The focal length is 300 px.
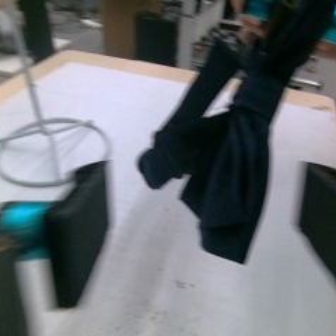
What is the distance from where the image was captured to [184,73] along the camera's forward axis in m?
0.618

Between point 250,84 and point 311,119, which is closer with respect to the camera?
point 250,84

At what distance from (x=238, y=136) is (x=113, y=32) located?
7.358ft

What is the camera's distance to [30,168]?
356 mm

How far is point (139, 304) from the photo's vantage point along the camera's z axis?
9.42 inches

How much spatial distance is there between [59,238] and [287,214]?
297mm

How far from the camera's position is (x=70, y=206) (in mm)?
70

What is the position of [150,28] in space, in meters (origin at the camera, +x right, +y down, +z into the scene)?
(-0.114, -0.921, 2.005)

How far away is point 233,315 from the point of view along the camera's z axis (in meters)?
0.235

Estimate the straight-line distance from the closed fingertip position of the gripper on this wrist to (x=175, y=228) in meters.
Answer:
0.192

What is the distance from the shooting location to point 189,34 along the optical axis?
1.966 metres

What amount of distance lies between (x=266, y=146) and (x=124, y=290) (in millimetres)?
185

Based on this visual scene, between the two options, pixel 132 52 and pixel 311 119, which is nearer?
pixel 311 119

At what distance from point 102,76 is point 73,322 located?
1.444ft

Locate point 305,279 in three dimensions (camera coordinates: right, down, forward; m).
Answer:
(0.121, 0.098, 0.262)

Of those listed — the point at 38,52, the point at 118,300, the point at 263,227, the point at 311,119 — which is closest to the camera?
the point at 118,300

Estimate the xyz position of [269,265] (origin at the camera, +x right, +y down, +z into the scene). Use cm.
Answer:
(9.2, 8.8, 27.2)

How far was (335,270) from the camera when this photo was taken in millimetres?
74

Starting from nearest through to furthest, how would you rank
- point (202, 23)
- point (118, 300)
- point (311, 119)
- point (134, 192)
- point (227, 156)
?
point (227, 156) → point (118, 300) → point (134, 192) → point (311, 119) → point (202, 23)

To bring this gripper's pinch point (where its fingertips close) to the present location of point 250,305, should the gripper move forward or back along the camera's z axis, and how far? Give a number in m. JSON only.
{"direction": "forward", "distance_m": 0.128}

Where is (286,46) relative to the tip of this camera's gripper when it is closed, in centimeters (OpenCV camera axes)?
(3.4, -5.5, 0.5)

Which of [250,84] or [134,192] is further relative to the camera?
[134,192]

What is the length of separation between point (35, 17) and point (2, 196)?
1703mm

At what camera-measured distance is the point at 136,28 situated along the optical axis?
2.025m

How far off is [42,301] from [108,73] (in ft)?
1.423

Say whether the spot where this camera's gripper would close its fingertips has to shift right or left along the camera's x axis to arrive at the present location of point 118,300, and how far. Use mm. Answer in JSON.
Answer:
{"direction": "left", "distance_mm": 52}

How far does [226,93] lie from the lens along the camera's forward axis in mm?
537
